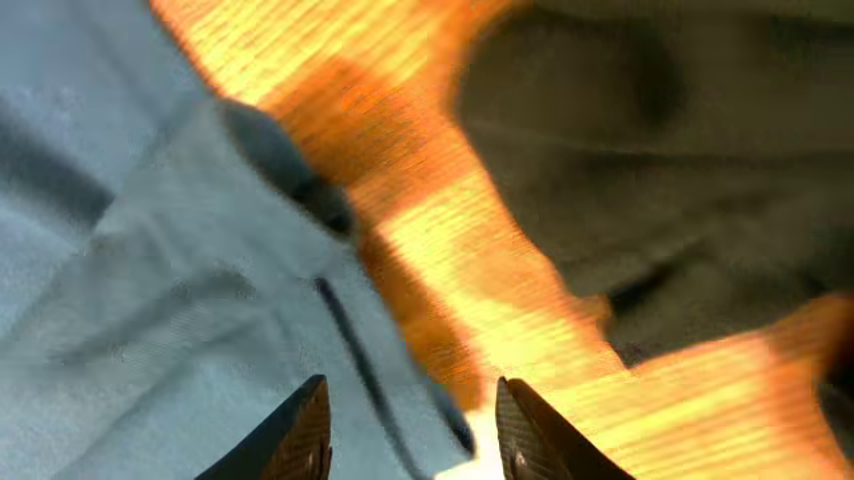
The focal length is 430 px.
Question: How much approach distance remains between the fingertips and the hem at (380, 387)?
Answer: 3.6 cm ahead.

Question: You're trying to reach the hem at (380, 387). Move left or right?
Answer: From what I can see, left.

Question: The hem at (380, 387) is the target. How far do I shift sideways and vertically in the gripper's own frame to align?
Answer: You'd move 1.4 cm left and 3.1 cm down.

